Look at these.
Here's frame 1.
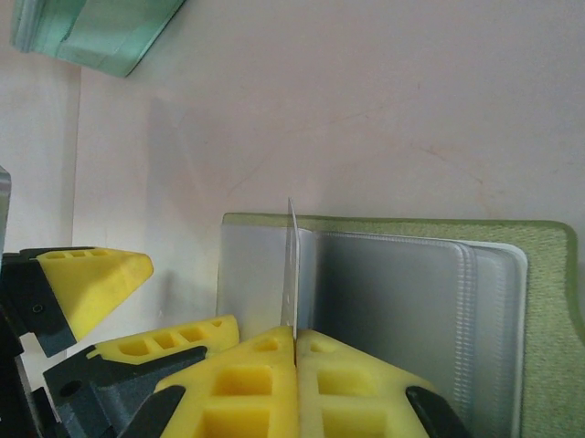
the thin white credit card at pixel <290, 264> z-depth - 0.147 m
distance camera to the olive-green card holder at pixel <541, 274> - 0.085 m
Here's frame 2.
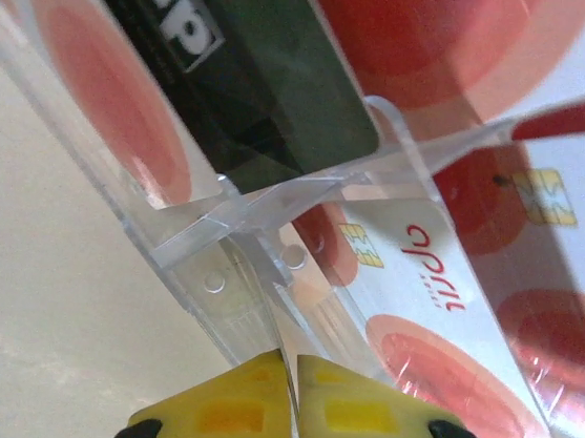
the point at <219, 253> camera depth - 0.129 m
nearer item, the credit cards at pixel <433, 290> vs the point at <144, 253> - The credit cards at pixel <433, 290>
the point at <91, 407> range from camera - 0.130 m
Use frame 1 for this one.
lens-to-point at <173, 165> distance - 0.259 m
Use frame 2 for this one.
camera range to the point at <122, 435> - 0.060 m
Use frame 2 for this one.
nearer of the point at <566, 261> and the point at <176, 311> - The point at <566, 261>
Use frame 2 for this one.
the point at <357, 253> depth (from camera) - 0.092 m
